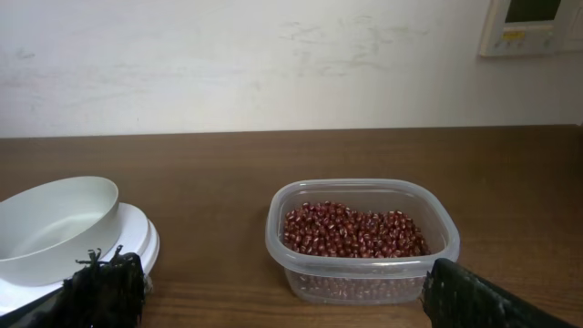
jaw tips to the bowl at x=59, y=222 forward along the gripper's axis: 19.0 cm
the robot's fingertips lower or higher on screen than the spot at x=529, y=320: higher
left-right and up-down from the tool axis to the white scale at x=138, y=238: 15.7 cm left, 12.7 cm down
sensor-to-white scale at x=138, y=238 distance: 30.6 cm
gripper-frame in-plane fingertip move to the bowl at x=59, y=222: 25.1 cm left, 12.0 cm down
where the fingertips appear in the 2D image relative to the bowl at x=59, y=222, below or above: below
